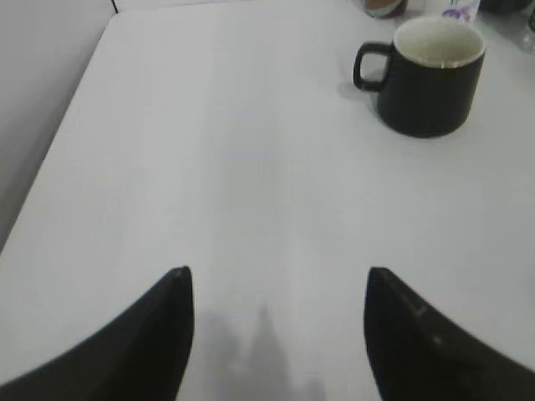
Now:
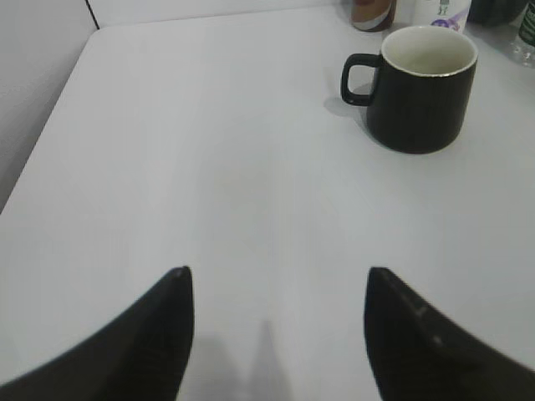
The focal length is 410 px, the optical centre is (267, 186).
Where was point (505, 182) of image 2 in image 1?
[508, 168]
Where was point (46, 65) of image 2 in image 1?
[70, 49]
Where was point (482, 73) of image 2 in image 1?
[491, 61]
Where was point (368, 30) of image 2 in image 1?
[381, 17]
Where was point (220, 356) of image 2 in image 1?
[239, 321]
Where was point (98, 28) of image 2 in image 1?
[116, 12]
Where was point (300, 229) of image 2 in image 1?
[312, 209]
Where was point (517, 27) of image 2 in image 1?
[527, 16]
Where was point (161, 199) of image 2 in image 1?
[182, 179]
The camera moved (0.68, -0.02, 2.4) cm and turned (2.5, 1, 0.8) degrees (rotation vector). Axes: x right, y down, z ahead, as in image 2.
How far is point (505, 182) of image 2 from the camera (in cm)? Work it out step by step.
Match in image 1: (508, 168)
Lens distortion: small
Corrected for the turn = (508, 168) rotated by (-2.5, -1, -0.8) degrees = (498, 183)
Disparity in x = 498 - 505 = -7 px, too small to triangulate
Depth by eye ≈ 35.7 cm
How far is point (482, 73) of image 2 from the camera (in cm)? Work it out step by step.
Match in image 1: (491, 61)
Lens distortion: small
Corrected for the turn = (491, 61) rotated by (-2.5, -1, -0.8) degrees = (478, 78)
Disparity in y = 78 - 73 = 5 px, too small to triangulate
Depth by eye ≈ 46.5 cm
